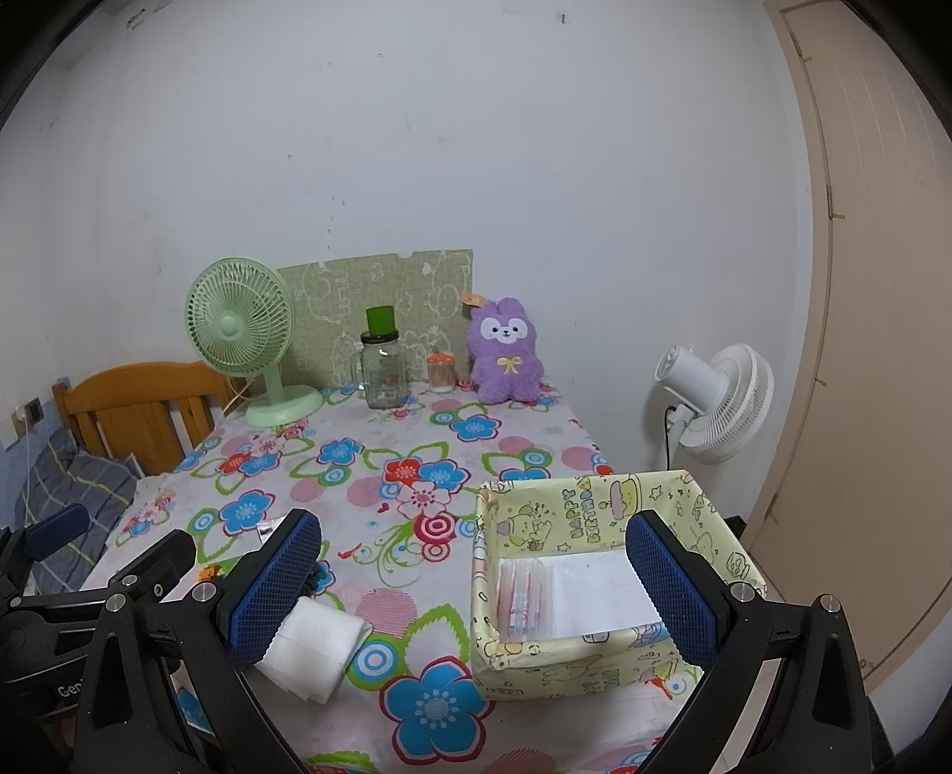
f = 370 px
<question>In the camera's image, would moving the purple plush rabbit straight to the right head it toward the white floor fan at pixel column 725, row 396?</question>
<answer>yes</answer>
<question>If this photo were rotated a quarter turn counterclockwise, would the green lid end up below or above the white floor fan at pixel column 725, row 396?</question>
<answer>below</answer>
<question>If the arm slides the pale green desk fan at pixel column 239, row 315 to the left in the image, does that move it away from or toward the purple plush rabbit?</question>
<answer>away from</answer>
